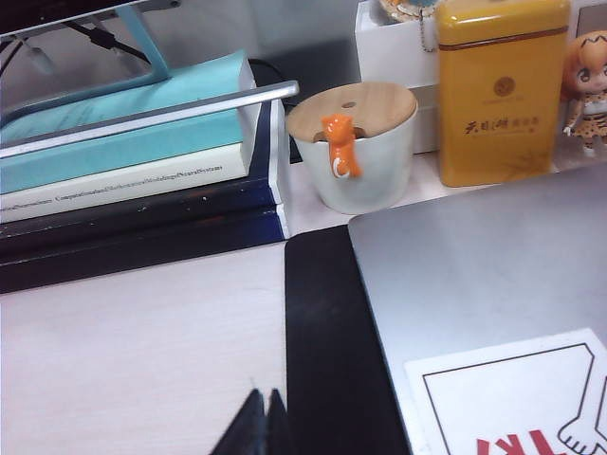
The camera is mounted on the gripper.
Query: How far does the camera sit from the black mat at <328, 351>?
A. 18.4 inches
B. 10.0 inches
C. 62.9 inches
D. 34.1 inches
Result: B
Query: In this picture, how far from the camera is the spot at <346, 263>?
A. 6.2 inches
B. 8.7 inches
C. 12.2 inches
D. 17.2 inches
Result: C
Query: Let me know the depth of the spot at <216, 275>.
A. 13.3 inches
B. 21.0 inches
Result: A
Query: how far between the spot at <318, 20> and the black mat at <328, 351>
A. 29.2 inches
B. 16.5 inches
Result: B
